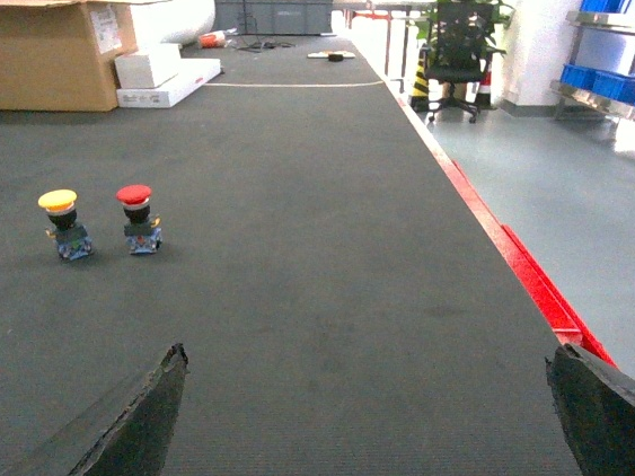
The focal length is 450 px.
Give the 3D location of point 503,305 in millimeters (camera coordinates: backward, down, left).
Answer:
(-473, 71, -197)

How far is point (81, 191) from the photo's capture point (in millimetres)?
725

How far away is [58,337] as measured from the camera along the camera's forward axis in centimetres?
42.6

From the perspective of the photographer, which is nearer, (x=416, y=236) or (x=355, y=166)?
(x=416, y=236)

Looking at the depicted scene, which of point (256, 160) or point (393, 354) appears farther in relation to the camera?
point (256, 160)

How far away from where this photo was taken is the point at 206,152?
906 millimetres

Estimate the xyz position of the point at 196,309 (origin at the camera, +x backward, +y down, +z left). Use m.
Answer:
(-0.462, 0.074, 0.123)

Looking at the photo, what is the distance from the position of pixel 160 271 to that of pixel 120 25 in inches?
38.28

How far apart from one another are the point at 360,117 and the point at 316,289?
28.79 inches

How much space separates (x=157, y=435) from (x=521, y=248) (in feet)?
1.891

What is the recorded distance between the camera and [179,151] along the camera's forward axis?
2.991 ft

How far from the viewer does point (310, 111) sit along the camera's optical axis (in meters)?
1.184

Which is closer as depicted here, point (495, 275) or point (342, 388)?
point (342, 388)

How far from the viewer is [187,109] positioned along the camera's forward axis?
1.189 meters

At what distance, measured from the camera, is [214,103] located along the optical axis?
1257mm

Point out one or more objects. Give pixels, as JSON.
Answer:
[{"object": "black chair", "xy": [457, 43]}]

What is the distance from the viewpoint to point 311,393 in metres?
0.369

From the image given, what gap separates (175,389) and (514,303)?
1.481 ft
